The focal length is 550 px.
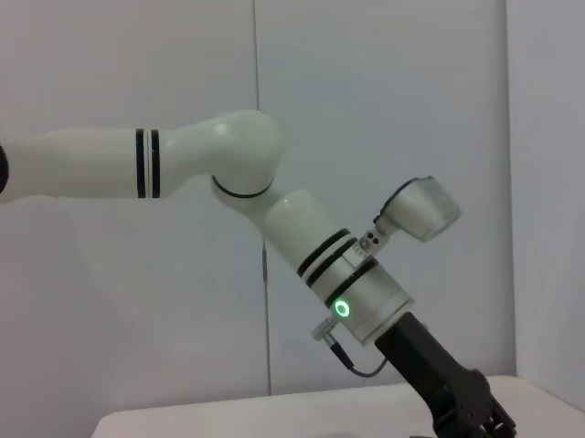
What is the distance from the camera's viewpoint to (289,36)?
2.421ft

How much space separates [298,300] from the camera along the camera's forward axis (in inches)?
30.39

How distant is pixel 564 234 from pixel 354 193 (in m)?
0.272

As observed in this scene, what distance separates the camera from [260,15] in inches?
28.67

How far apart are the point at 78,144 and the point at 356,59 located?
1.474ft

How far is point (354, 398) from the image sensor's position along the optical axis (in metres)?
0.769

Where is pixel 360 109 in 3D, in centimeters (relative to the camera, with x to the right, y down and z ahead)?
(8.6, -15.4, 76.6)

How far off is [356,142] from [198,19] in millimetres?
263

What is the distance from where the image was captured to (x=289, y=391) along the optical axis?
78.9 cm

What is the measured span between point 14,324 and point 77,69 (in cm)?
33.8

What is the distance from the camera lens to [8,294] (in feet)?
2.359

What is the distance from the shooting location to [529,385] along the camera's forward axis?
0.811 metres

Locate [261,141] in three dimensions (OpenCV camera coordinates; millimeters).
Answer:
(-30, -63, 444)

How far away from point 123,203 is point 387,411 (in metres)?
0.437

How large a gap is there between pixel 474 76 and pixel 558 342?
1.247 ft

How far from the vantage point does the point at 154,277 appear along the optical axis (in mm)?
741

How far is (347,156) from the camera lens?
77.4 cm

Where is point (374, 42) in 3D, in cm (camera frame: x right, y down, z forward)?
(10.2, -24.2, 75.4)
